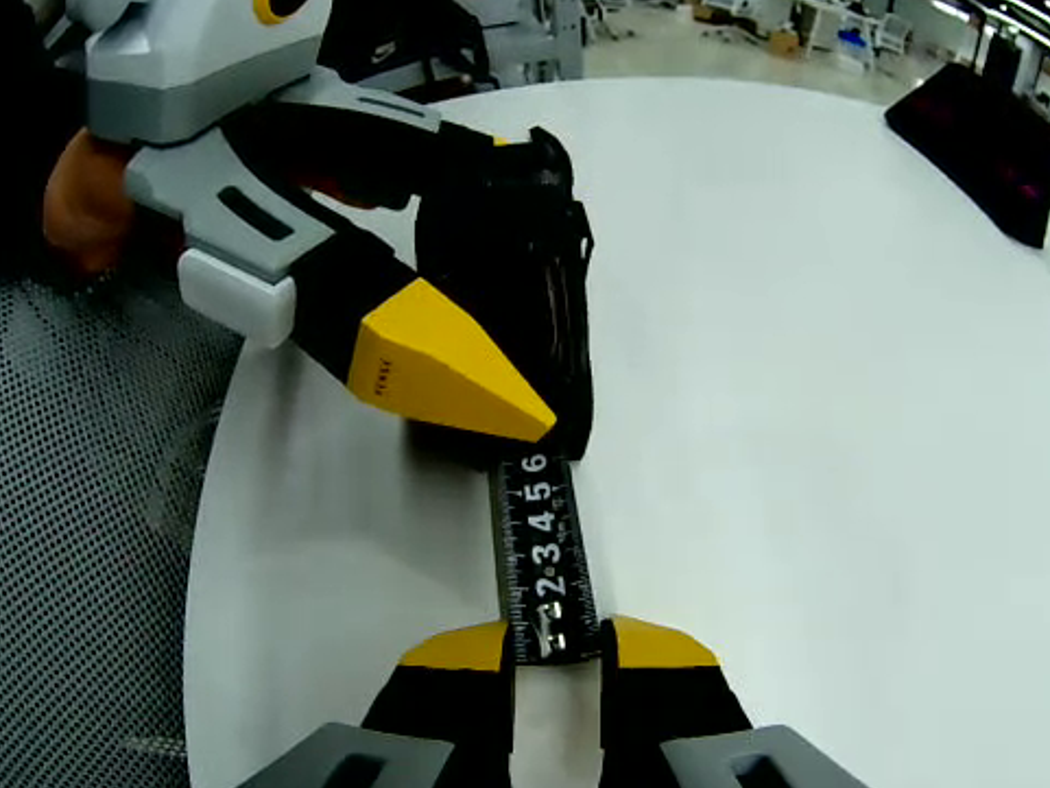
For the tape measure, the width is 0.022 m.
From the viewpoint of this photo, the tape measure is 0.114 m away.
